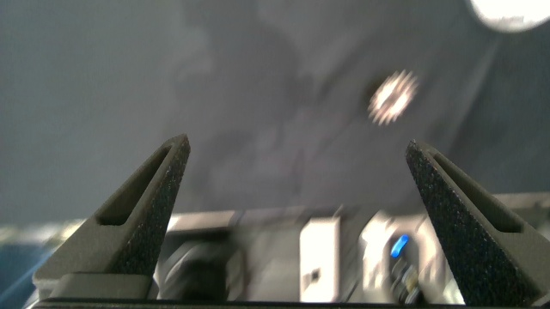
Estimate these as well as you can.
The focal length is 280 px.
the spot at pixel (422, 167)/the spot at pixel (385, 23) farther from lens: spot at pixel (385, 23)
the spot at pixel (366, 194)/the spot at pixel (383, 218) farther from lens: spot at pixel (383, 218)
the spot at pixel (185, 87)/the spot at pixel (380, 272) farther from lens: spot at pixel (380, 272)
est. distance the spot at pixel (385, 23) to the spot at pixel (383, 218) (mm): 319
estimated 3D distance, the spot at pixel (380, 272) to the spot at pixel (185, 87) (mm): 410
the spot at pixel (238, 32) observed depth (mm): 252
